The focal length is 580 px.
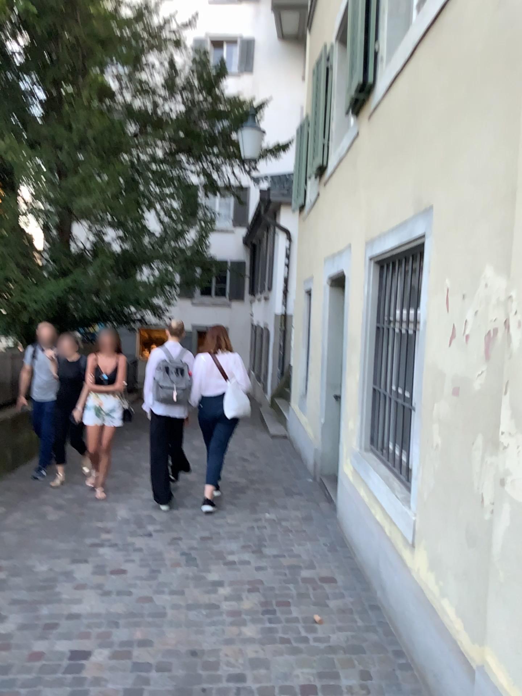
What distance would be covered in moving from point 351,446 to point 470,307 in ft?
7.67

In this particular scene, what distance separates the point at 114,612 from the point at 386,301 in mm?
2435

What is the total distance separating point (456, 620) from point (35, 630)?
6.64ft

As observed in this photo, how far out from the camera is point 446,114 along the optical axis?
8.25 feet

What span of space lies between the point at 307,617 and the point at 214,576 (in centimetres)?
72

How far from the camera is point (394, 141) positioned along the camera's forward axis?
11.1 ft

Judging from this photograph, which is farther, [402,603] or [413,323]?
[413,323]

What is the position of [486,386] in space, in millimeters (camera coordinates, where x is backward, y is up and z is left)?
(-2018, -160, -794)

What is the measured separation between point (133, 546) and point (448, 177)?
10.2 ft

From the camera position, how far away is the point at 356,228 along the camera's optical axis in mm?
4434

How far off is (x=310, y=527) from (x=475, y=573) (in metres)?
2.51

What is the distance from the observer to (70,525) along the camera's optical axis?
4441mm

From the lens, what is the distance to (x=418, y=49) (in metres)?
2.95

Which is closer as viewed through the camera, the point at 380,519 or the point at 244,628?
the point at 244,628

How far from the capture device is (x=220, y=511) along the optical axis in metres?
4.81

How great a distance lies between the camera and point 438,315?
2.57 m

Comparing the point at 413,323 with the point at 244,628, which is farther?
the point at 413,323

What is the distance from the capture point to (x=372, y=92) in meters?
3.74

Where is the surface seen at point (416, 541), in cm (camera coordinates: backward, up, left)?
(-272, -95, -74)

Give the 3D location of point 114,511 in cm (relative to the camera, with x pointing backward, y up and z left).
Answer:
(-480, -142, 122)

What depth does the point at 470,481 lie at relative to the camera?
2115mm
